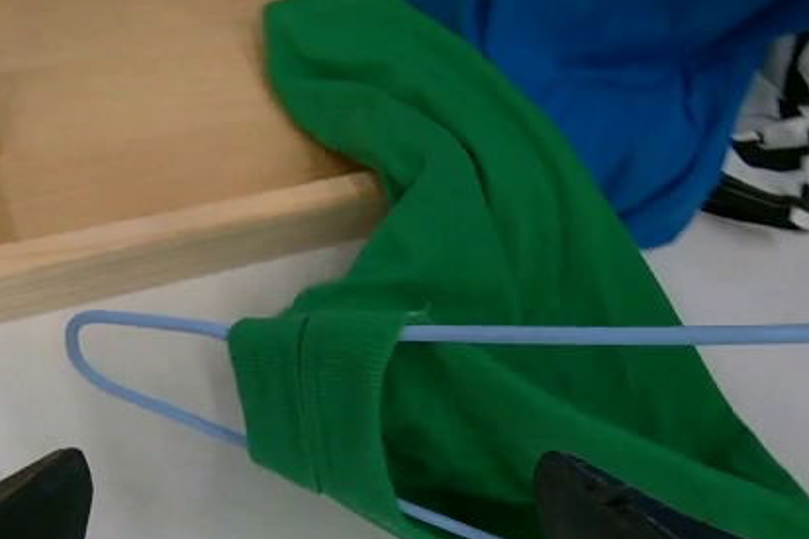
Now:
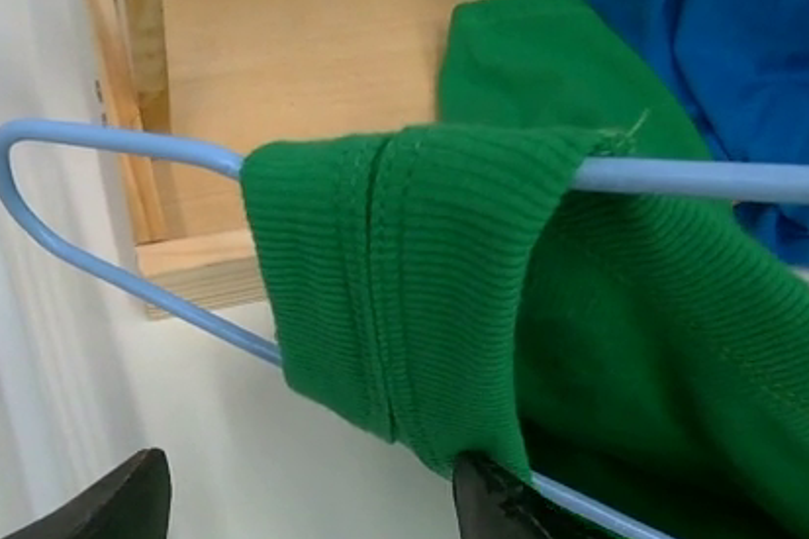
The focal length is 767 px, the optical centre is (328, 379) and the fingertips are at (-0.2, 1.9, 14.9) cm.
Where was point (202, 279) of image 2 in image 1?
[35, 282]
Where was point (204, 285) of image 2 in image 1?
[37, 288]
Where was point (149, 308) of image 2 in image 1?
out of view
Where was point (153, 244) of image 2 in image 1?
out of view
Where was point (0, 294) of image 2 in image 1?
out of view
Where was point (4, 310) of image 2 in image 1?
out of view
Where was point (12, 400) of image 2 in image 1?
out of view
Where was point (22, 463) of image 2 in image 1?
out of view
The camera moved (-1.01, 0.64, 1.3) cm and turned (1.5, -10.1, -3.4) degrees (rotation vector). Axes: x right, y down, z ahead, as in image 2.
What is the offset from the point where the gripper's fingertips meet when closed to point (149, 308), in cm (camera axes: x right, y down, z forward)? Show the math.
Match in image 1: out of view, so can't triangulate
Estimated depth ~ 38.9 cm
Right of the camera = (x - centre x) * depth / focal length = (149 - 328) * 38.9 / 767 = -9.1 cm
Down from the camera = (y - centre y) * depth / focal length = (308 - 379) * 38.9 / 767 = -3.6 cm
From the fingertips = (right, down, depth) - fingertips = (-9.1, -3.6, 38.9) - (-0.2, 1.9, 14.9) = (-8.9, -5.5, 24.0) cm
Is that point where the fingertips would close? no
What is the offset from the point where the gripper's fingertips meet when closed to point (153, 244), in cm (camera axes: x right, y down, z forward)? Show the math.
Match in image 1: out of view, so can't triangulate
Estimated depth ~ 36.3 cm
Right of the camera = (x - centre x) * depth / focal length = (153 - 328) * 36.3 / 767 = -8.3 cm
Down from the camera = (y - centre y) * depth / focal length = (244 - 379) * 36.3 / 767 = -6.4 cm
From the fingertips = (right, down, depth) - fingertips = (-8.3, -6.4, 36.3) - (-0.2, 1.9, 14.9) = (-8.1, -8.3, 21.4) cm
Is that point where the fingertips would close? no
